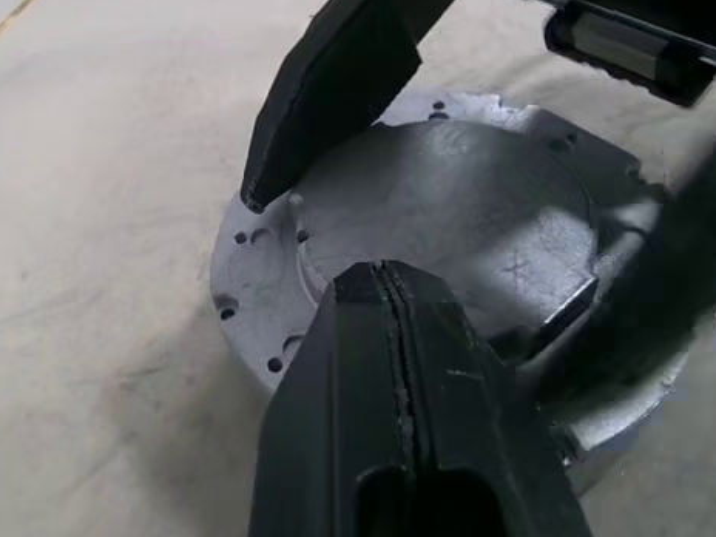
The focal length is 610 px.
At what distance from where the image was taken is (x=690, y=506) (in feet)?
0.39

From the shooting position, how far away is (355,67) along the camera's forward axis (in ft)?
0.42

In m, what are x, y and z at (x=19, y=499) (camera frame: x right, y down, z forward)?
(-0.073, 0.050, 0.128)

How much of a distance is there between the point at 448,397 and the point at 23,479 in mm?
111

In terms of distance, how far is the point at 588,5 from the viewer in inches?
4.61

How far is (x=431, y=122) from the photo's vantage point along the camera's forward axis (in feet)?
0.45

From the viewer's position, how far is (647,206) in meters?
0.12

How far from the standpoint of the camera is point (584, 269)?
0.11 meters

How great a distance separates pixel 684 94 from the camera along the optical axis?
0.12 metres

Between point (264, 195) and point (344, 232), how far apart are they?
0.071 feet

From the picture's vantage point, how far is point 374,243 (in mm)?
118

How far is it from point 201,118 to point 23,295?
88 mm

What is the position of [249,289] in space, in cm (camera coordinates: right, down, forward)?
(-2.3, 0.4, 12.7)

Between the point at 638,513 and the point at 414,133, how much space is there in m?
0.09

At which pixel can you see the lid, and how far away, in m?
[440, 206], 0.121 m

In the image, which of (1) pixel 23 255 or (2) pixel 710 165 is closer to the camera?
(2) pixel 710 165

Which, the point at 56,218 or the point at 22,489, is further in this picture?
the point at 56,218
